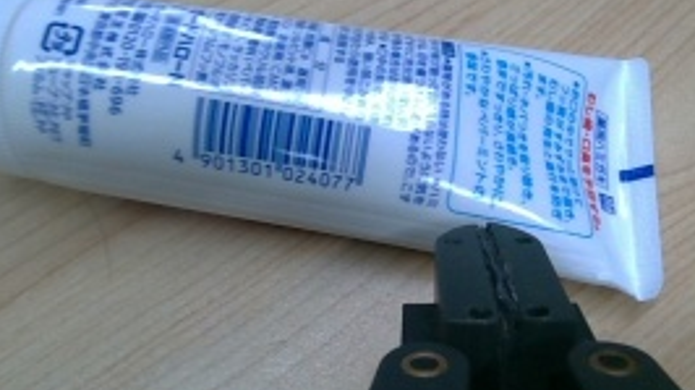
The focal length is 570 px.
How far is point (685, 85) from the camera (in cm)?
15.0
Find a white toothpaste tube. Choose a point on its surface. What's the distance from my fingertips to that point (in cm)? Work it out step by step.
Where the fingertips would meet: pixel (472, 278), depth ≈ 11.4 cm
White toothpaste tube: pixel (374, 134), depth ≈ 11.0 cm
Forward = object depth − fingertip depth = 11.0 − 11.4 = -0.4 cm
Right of the fingertips ≈ -1.9 cm
Down from the fingertips ≈ -2.8 cm
Straight-line distance = √(forward² + right² + down²) = √((-0.4)² + (-1.9)² + (-2.8)²) = 3.4 cm
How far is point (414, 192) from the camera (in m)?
0.112
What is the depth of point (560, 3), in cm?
15.8
